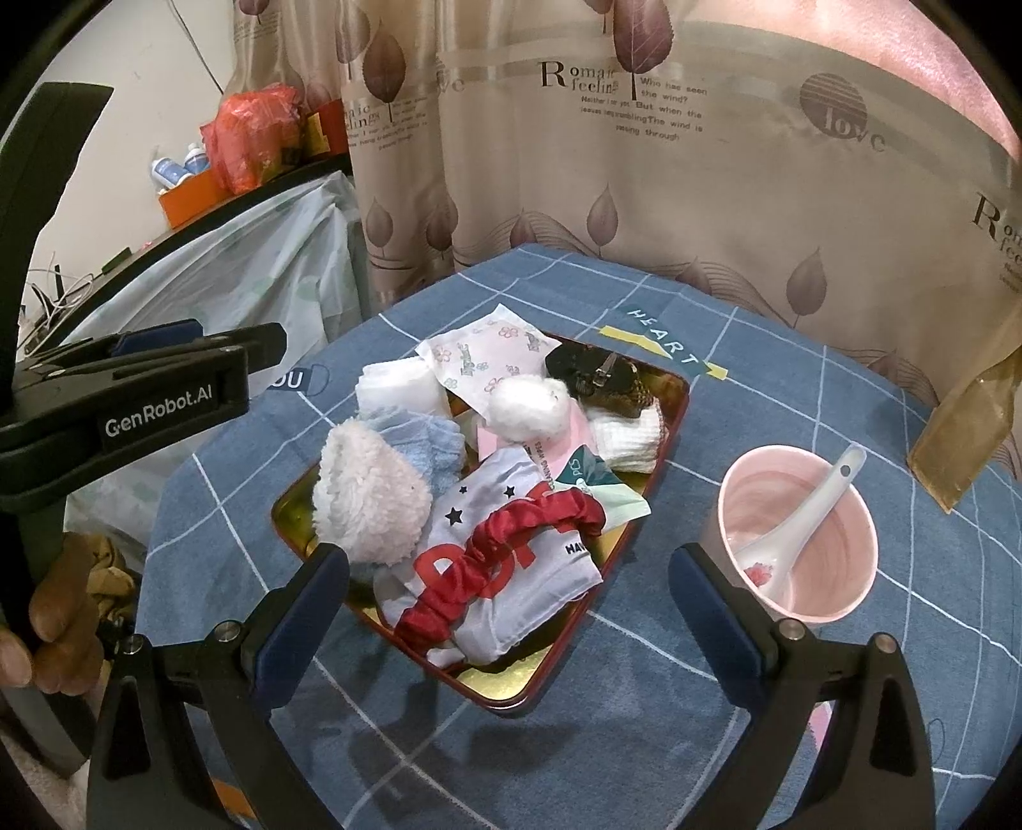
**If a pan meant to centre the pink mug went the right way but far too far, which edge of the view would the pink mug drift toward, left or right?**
Left

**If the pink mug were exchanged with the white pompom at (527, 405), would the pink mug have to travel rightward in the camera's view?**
No

